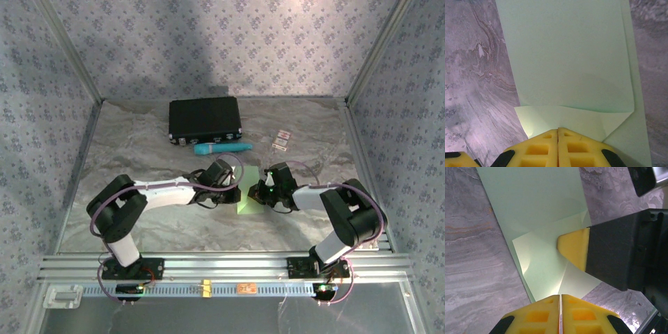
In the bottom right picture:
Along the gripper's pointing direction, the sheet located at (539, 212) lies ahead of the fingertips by 6 centimeters.
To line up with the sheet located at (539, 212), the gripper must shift left.
